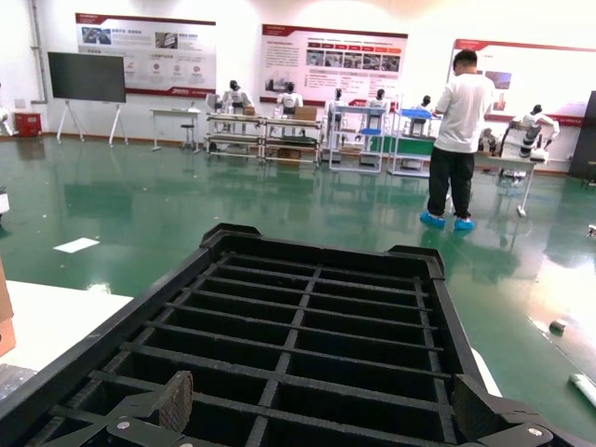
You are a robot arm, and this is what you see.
The depth of the point at (227, 59) is 23 feet.
The depth of the point at (237, 169) is 21 feet.
The depth of the point at (250, 209) is 13 feet.
The depth of the point at (583, 106) is 21 feet.
